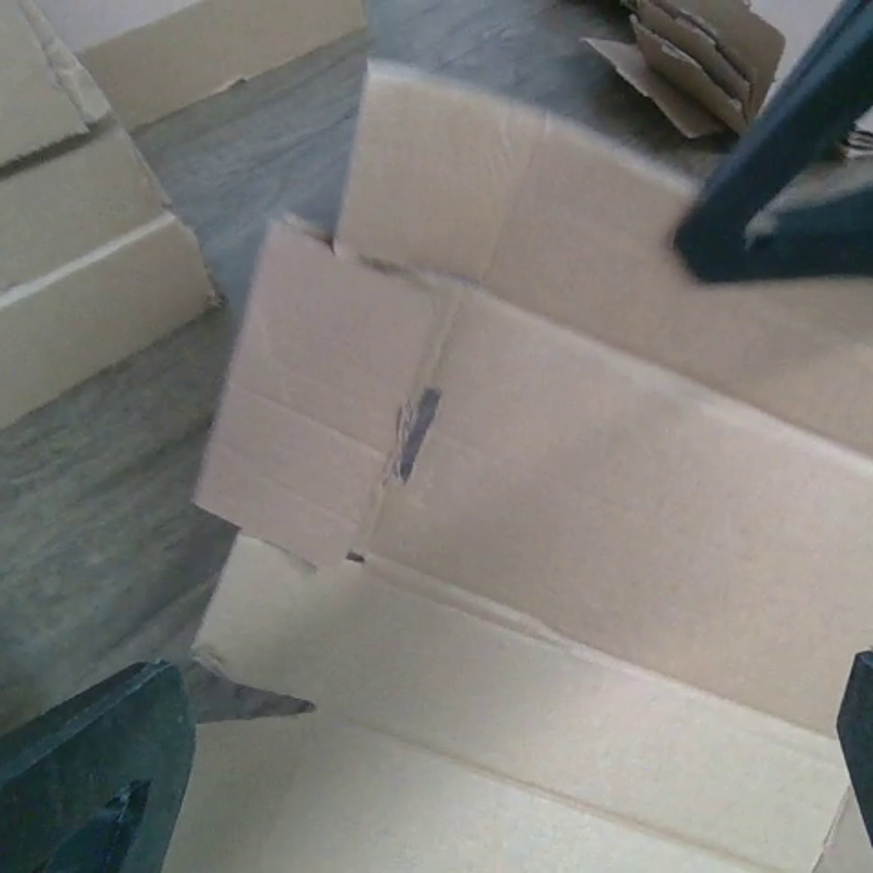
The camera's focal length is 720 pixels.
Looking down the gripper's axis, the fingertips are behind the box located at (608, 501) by 0.110 metres.
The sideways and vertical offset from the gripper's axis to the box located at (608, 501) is 0.027 metres right and 0.031 metres down.
